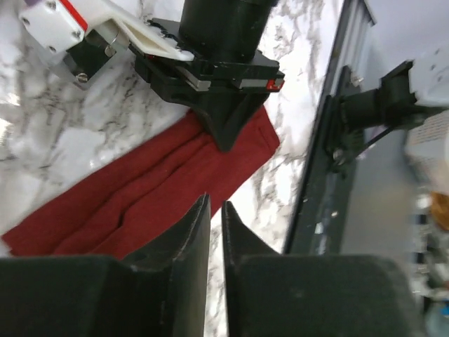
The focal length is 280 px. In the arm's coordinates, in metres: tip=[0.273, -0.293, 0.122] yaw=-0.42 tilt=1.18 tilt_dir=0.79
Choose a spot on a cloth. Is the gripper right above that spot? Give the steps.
Cloth: at (136, 196)
Going straight down, the gripper lands at: (143, 210)
Offset right in the picture ≈ -0.006 m
Offset up in the picture ≈ 0.011 m
Picture right, in the arm's axes = (cos(yaw), sin(yaw)) = (cos(-0.42), sin(-0.42)) = (0.913, -0.408)
Picture up, in the arm's axes = (-sin(yaw), cos(yaw)) = (0.408, 0.913)
Move = offset right × picture right + offset up × picture up = -0.006 × (0.913, -0.408) + 0.011 × (0.408, 0.913) = (-0.001, 0.012) m
Target = tip + move = (0.273, -0.293) + (-0.001, 0.012) = (0.272, -0.281) m
Length of the move = √((-0.001)² + 0.012²) = 0.012 m
Lined up (within 0.02 m)? 0.012 < 0.02, so yes
